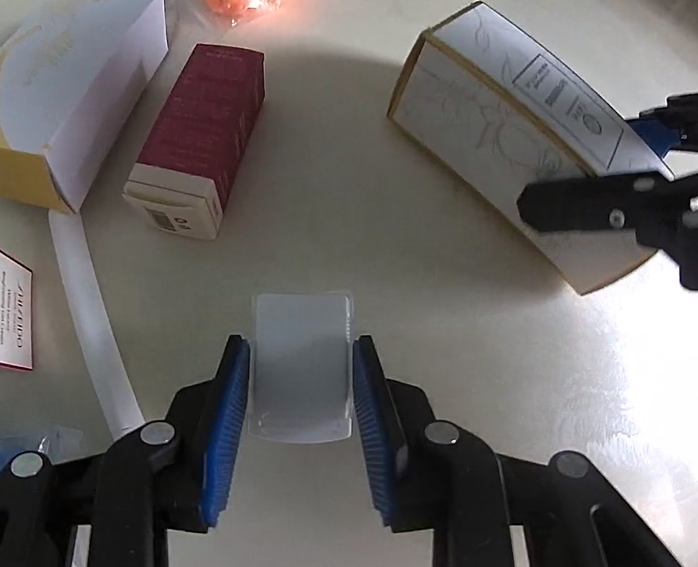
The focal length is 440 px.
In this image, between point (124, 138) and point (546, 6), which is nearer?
point (124, 138)

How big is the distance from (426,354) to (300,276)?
0.173 ft

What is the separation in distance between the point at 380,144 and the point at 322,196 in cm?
3.5

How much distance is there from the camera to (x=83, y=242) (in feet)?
0.464

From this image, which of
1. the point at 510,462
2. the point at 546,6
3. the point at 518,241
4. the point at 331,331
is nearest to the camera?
the point at 510,462

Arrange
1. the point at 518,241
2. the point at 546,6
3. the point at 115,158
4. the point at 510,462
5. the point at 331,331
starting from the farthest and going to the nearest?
the point at 546,6, the point at 518,241, the point at 115,158, the point at 331,331, the point at 510,462

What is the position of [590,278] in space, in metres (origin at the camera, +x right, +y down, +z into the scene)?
(0.094, 0.000, 0.151)

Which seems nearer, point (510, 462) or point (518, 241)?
point (510, 462)

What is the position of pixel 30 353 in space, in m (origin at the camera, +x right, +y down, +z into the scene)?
(-0.111, 0.027, 0.123)

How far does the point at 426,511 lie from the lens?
7.1 centimetres

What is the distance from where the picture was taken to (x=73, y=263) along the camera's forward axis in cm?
13.9

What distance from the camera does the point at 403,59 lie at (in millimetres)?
189

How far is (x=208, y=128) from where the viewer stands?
13.0 centimetres

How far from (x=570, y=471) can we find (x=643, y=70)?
0.298m

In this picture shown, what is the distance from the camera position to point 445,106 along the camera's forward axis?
0.479ft

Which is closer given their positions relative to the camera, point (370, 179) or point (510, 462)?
point (510, 462)

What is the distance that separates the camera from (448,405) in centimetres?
15.0

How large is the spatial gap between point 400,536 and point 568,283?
0.115m

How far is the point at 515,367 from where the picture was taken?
158 millimetres

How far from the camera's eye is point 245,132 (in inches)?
5.95

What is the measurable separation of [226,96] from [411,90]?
68 millimetres

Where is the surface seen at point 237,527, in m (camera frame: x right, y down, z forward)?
(-0.035, 0.082, 0.127)

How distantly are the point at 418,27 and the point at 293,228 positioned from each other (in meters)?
0.133
